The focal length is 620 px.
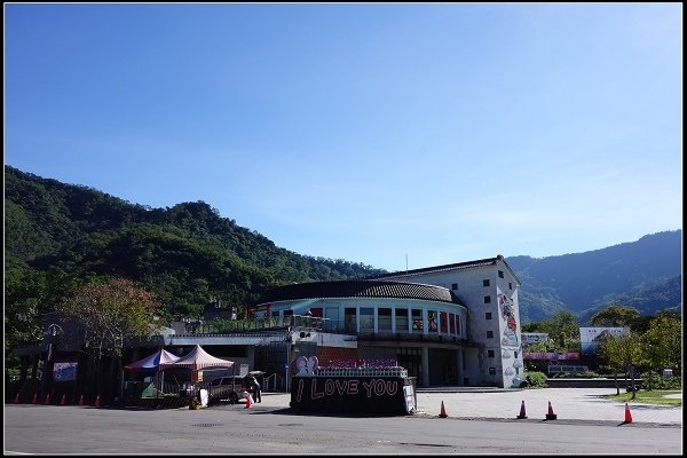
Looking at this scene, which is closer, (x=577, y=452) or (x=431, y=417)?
(x=577, y=452)

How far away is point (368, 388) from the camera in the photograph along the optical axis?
79.1 feet

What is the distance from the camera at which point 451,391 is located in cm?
4525

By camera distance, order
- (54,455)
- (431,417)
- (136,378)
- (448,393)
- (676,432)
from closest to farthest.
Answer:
(54,455), (676,432), (431,417), (136,378), (448,393)

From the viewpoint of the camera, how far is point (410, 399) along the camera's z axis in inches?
956

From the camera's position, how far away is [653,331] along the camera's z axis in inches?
1296

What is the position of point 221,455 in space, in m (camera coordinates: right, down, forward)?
(-2.30, 4.26, 11.59)

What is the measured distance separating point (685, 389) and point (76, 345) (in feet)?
121

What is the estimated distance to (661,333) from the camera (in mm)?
31688

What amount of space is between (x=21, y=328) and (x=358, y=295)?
35.5 m

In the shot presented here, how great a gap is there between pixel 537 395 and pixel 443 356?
1876cm

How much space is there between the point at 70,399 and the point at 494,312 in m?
37.3

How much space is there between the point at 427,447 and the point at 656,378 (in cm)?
4151

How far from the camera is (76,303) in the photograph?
3709 centimetres

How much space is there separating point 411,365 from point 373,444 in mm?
41016

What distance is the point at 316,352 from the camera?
4319 cm

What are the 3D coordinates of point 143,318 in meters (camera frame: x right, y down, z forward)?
(-12.32, 5.54, 37.94)

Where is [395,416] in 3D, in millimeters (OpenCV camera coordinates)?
(1959, 7039, 23125)

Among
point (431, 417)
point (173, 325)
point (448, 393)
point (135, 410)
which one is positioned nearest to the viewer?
point (431, 417)

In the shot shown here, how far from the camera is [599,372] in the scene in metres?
71.4

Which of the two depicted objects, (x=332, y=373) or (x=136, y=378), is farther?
(x=136, y=378)

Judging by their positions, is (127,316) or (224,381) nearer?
(224,381)

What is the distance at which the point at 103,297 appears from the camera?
3741 cm
